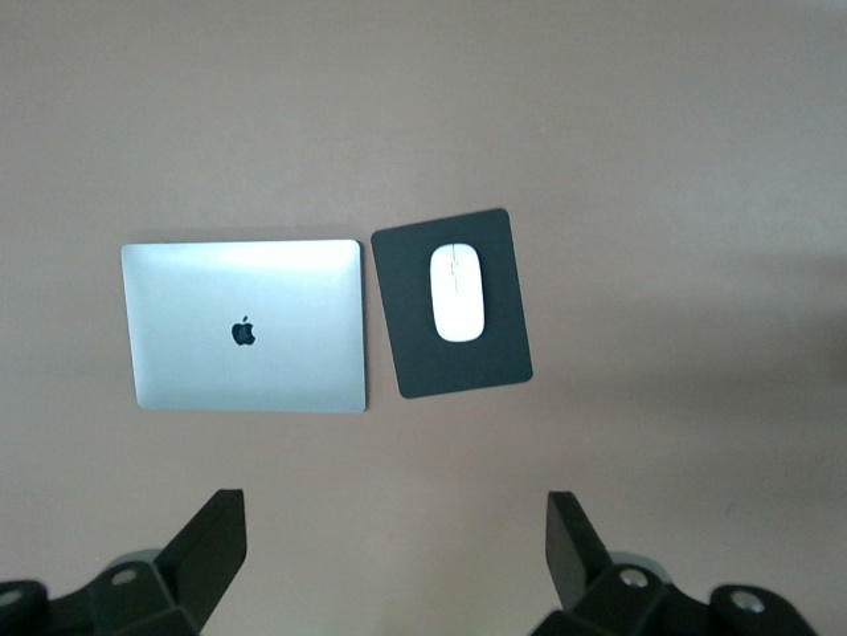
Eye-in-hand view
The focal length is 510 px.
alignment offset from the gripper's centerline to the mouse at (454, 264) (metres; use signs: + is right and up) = 0.04, 0.09
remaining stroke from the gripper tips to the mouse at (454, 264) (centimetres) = 43
